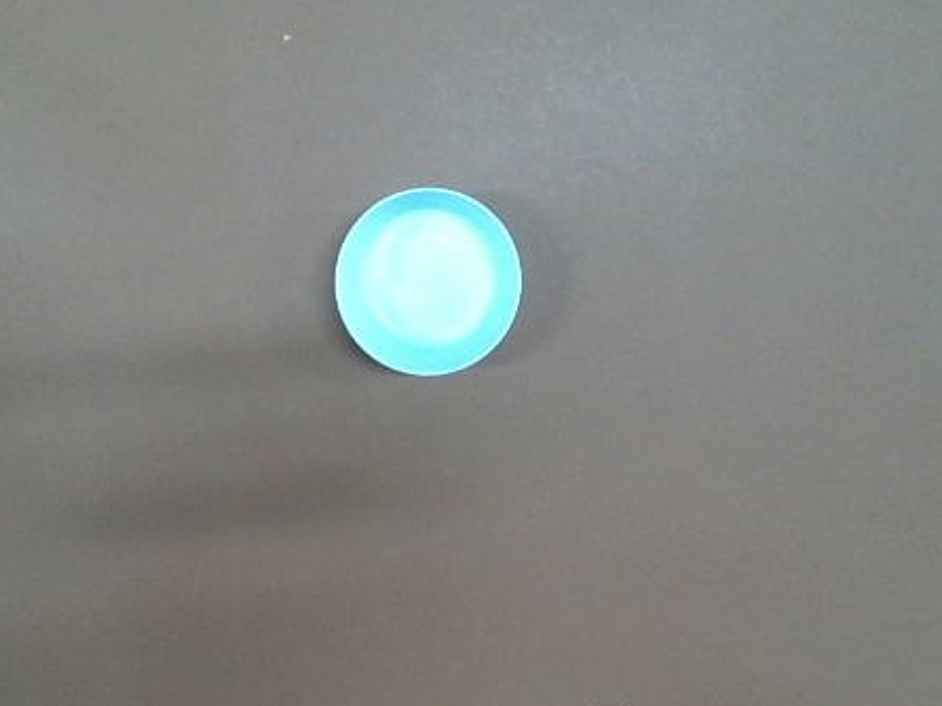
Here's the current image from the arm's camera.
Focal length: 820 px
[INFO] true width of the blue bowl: 11.9 cm
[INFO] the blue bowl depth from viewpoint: 54.8 cm
